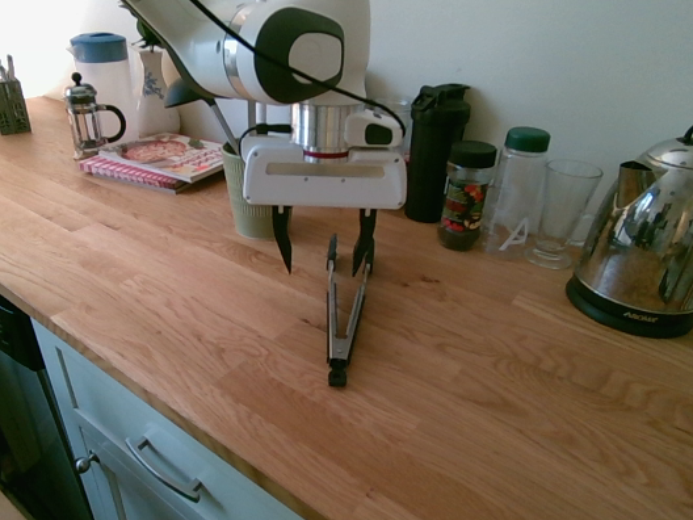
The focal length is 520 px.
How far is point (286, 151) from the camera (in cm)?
61.0
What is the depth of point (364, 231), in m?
0.652
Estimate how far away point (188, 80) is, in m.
0.568
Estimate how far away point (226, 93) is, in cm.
54.6
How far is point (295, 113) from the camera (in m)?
0.582
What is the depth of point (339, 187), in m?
0.623
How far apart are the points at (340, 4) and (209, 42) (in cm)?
13.6
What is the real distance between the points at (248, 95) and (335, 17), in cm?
11.5
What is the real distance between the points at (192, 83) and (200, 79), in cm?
2.1
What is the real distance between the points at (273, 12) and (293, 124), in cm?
14.1
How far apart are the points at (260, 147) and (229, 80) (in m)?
0.108
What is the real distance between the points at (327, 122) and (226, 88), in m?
0.114
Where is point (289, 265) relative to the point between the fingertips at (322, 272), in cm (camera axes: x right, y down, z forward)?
-4.4, -0.9, -1.2
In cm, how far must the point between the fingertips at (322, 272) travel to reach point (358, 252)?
5.9
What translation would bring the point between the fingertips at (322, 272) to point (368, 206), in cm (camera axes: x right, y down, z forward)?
5.3, -8.0, -5.5
